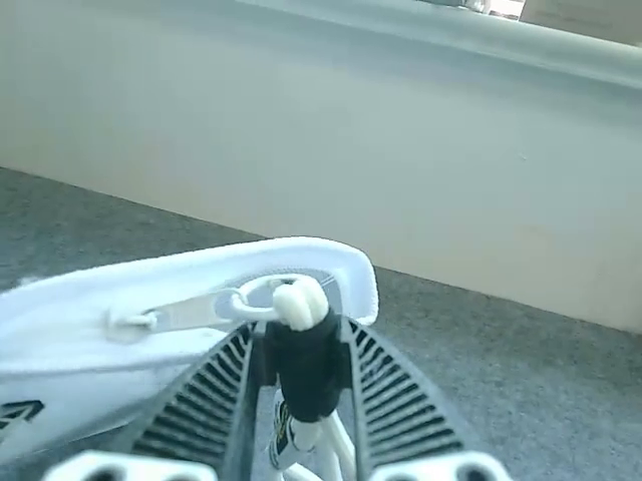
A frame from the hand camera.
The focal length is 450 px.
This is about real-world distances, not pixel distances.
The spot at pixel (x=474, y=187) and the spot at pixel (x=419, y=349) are 0.173 m apart.
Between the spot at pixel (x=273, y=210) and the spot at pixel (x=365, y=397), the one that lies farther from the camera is the spot at pixel (x=273, y=210).
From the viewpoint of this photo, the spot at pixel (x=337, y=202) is 0.500 m away.
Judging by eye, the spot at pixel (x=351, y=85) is 0.439 m from the camera.
